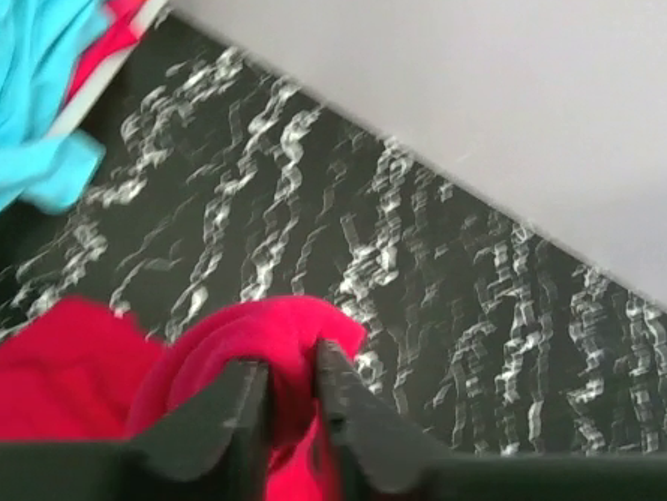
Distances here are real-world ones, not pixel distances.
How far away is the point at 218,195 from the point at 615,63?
43.5 centimetres

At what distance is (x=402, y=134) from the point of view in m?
0.76

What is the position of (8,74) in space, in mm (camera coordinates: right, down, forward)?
(-235, -127, 413)

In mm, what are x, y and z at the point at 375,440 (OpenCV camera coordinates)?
(6, 28, 84)

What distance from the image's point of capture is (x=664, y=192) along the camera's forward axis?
748mm

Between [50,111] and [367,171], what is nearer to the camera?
[50,111]

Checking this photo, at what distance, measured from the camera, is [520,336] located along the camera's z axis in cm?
72.6

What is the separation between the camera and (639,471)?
0.03m

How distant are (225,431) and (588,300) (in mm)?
834

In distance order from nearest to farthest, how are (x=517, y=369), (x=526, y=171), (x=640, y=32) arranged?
(x=640, y=32)
(x=517, y=369)
(x=526, y=171)

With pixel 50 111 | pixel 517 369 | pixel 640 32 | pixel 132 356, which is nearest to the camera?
pixel 50 111

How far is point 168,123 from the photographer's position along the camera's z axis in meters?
0.61

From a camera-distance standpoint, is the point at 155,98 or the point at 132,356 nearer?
the point at 132,356

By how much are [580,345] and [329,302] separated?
1.239 feet

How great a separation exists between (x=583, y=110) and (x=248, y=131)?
0.38m

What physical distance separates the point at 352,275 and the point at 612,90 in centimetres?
34.5

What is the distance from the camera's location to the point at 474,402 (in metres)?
0.64

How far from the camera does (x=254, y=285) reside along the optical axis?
0.57 meters

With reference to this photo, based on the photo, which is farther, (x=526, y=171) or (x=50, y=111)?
(x=526, y=171)

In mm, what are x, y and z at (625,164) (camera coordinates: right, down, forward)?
(352, -103, 728)

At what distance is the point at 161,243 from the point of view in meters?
0.54

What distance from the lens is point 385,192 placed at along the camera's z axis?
725 millimetres

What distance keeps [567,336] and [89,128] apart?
62.6cm
